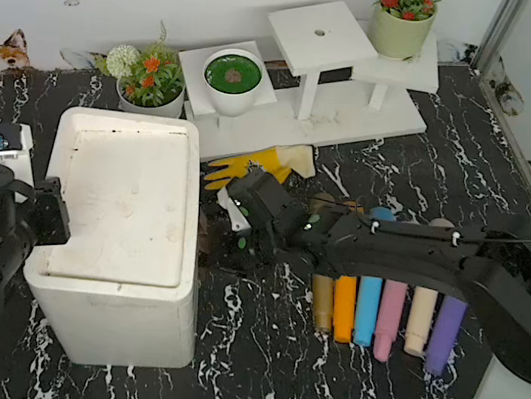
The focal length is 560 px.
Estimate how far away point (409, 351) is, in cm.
84.6
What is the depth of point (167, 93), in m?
1.03
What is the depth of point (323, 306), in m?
0.88
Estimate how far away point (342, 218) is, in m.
0.67
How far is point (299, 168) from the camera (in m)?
1.04
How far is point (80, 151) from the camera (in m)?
0.80
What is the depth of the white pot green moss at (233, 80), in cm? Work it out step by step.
True size: about 11.9 cm
Opposite edges: (233, 45), (233, 116)
Size in pixels = 116 - 45 = 71 px
Depth = focal length * true size / size in pixels = 560 * 11.9 / 71 = 93.9 cm
